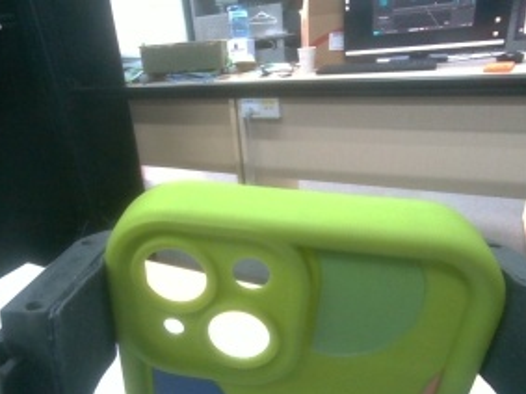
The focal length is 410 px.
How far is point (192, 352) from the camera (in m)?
0.09
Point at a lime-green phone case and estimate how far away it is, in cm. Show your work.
Position in the image: (309, 341)
Opposite edges: (114, 314), (500, 314)
Size in pixels = 500 − 114 = 386 px
Actual size ≈ 7.9 cm
Depth = focal length × actual size ÷ size in pixels = 410 × 7.9 ÷ 386 = 8.4 cm
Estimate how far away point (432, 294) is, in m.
0.08
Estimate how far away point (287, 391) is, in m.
0.09
